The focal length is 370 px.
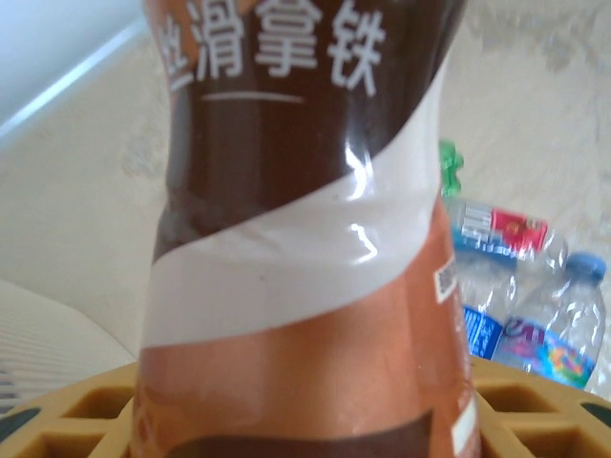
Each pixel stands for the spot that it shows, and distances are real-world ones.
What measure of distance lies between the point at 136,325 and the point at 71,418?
33.0 centimetres

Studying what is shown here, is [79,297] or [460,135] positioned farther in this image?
[460,135]

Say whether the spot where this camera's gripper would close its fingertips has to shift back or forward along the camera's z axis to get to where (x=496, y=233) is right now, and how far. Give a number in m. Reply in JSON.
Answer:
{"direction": "forward", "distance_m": 0.237}

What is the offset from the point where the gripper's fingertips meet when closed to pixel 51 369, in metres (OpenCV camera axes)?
(-0.133, 0.041, 0.100)

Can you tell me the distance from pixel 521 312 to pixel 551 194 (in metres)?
0.155

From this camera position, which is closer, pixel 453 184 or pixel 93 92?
pixel 453 184

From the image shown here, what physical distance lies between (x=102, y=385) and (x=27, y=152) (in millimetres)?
484

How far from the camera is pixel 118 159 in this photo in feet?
1.423

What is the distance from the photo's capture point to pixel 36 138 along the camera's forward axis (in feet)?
1.466

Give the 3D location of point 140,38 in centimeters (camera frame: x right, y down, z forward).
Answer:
(-21.9, -25.7, 50.3)

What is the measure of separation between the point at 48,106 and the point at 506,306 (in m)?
0.562

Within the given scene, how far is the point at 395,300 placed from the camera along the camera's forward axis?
5.1 centimetres

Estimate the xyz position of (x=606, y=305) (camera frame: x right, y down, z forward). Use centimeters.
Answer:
(30.2, 7.8, 36.4)

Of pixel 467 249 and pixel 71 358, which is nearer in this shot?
pixel 71 358

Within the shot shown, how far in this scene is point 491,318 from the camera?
1.008 ft

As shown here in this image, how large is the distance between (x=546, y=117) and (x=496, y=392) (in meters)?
0.482

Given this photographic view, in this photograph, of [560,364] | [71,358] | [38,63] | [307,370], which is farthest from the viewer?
[38,63]

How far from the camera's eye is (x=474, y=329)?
0.304 m

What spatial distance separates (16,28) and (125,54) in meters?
0.132

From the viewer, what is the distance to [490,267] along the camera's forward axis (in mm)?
335

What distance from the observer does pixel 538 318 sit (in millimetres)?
323

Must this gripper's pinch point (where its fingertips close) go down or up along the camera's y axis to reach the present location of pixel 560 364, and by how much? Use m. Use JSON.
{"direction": "down", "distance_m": 0.076}

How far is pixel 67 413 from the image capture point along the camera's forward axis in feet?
0.212

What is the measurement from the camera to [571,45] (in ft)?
1.584

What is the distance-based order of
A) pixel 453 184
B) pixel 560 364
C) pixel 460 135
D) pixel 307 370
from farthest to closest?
1. pixel 460 135
2. pixel 453 184
3. pixel 560 364
4. pixel 307 370

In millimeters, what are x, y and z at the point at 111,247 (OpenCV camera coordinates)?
(-203, 22, 394)

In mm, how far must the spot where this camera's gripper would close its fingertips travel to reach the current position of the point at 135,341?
319
